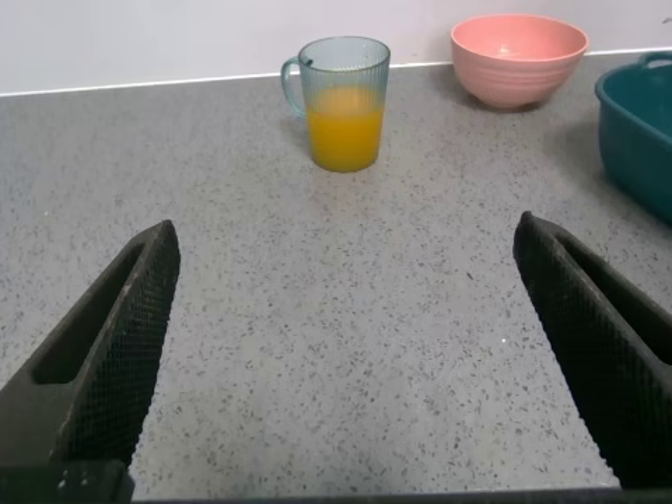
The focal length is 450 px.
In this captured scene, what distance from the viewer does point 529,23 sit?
1.848ft

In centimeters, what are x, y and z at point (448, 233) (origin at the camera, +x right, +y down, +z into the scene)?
(9.7, -1.6, 39.5)

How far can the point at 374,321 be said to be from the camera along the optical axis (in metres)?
0.329

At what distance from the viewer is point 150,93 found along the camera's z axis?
616mm

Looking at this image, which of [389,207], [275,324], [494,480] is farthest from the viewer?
[389,207]

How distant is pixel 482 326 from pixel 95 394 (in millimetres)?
291

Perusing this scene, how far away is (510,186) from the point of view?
17.29 inches

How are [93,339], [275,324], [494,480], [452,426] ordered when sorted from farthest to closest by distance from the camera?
[275,324] → [452,426] → [494,480] → [93,339]

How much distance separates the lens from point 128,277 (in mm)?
93

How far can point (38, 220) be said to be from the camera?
16.56 inches

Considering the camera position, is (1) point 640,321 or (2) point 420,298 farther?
(2) point 420,298

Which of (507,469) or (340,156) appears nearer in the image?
(507,469)

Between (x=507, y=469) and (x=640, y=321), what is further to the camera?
(x=507, y=469)

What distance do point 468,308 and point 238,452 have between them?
187mm

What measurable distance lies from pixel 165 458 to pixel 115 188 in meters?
0.299

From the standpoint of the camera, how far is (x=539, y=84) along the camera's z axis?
0.493 m

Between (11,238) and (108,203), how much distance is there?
0.090m

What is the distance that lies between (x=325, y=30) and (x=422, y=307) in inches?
17.46

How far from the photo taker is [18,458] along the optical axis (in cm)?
6.0

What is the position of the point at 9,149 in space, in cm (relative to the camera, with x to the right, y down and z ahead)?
(-39.3, -12.4, 51.9)

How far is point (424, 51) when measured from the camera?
63.9 cm

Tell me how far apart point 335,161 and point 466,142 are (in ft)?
0.502

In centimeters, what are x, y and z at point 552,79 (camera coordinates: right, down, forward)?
(22.9, -18.3, 48.8)
